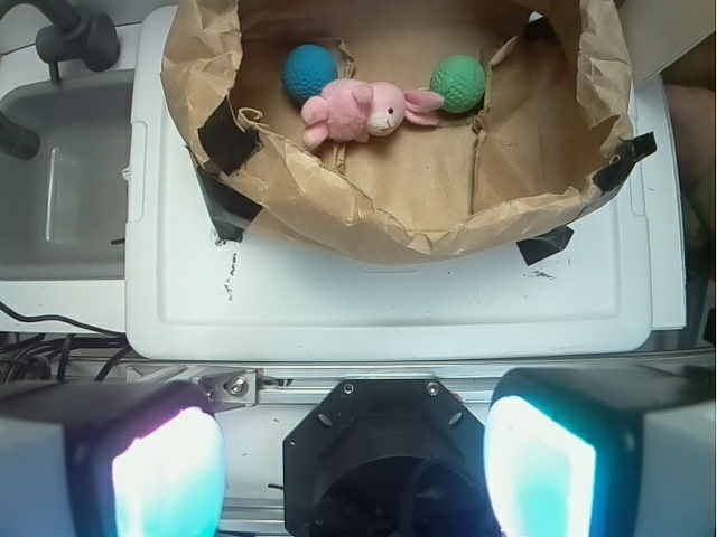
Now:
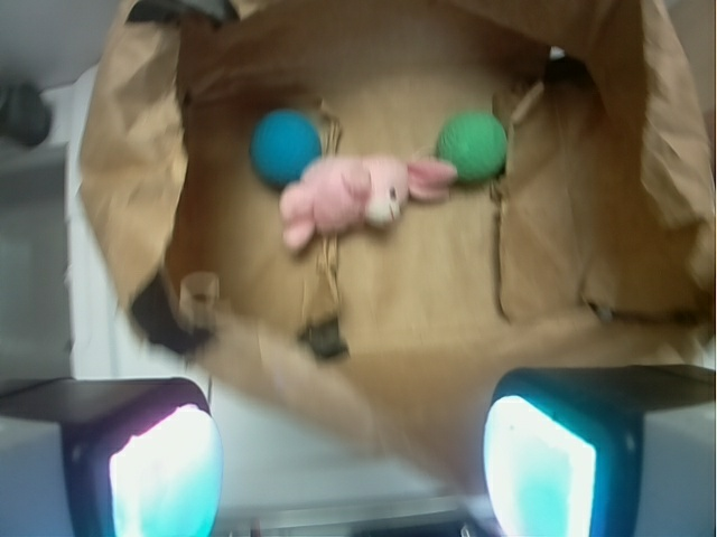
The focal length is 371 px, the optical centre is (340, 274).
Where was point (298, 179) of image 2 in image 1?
[318, 93]
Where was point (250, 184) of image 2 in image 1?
[279, 103]
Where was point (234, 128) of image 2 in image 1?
[270, 60]
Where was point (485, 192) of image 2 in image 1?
[468, 126]
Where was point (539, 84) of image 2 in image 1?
[515, 37]
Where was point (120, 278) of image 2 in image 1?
[193, 118]
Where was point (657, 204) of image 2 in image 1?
[586, 112]
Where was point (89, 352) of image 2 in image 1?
[139, 226]
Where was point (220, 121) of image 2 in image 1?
[259, 55]
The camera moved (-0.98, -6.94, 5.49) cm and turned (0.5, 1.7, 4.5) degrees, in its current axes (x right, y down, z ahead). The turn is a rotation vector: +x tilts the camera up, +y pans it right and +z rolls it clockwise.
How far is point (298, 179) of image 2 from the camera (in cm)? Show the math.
Same point in image 1: (318, 93)
Lens distortion: small
Corrected for the turn = (318, 93) rotated by (-0.5, -1.7, -4.5) degrees = (293, 99)
Parallax in y = 99 - 179 = -80 px
Pixels from centre = 99 - 274 = -175 px
Depth = (focal length * move down - pixels from centre * move ahead) / parallax = (371 * (-6.94) - (-175) * 5.49) / (-80) = (-2574.74 - (-960.75)) / (-80) = -1613.99 / (-80) = 20.2 cm
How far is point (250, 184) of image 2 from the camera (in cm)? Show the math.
Same point in image 1: (279, 103)
Lens distortion: small
Corrected for the turn = (279, 103) rotated by (-0.5, -1.7, -4.5) degrees = (255, 112)
Parallax in y = 112 - 184 = -72 px
Pixels from centre = 112 - 274 = -162 px
Depth = (focal length * move down - pixels from centre * move ahead) / parallax = (371 * (-6.94) - (-162) * 5.49) / (-72) = (-2574.74 - (-889.38)) / (-72) = -1685.36 / (-72) = 23.4 cm
